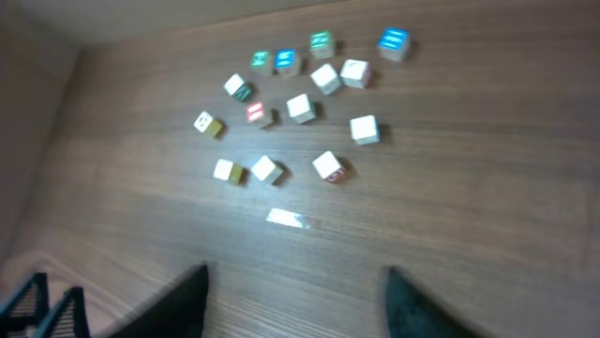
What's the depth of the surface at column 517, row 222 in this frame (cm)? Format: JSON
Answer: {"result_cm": 34.4}
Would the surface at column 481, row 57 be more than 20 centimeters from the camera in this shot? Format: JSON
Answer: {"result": true}
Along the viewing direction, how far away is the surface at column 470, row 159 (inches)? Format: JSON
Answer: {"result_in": 15.0}
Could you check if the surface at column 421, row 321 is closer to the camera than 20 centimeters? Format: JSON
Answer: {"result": true}
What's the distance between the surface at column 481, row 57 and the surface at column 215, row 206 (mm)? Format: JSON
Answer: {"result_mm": 456}
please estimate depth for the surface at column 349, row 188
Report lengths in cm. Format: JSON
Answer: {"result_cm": 43.3}
